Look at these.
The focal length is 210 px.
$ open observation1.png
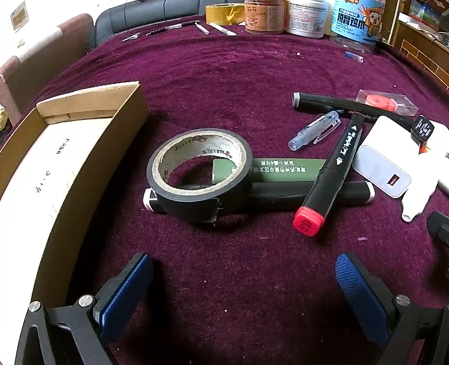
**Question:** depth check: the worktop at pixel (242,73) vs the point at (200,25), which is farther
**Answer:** the point at (200,25)

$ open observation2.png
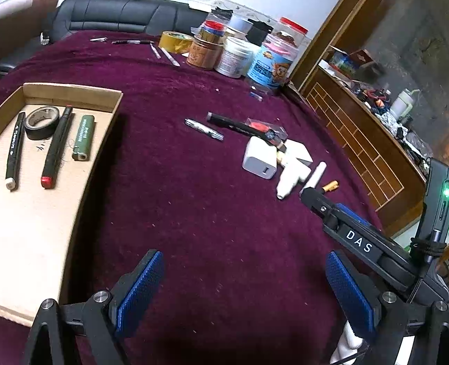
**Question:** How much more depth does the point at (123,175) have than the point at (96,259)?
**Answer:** 6.9 cm

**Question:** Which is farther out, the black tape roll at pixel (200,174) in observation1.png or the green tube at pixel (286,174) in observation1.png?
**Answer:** the black tape roll

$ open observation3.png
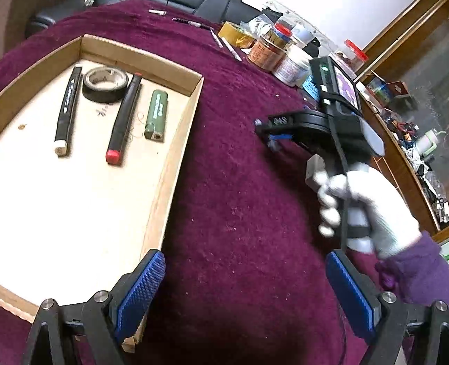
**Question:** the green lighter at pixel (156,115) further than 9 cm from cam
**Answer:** yes

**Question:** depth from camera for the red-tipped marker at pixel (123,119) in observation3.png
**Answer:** 19.2 cm

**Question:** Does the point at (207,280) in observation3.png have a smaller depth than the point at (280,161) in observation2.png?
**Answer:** yes

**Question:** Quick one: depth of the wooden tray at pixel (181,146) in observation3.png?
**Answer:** 18.4 cm

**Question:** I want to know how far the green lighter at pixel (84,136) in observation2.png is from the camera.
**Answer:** 22.1 cm

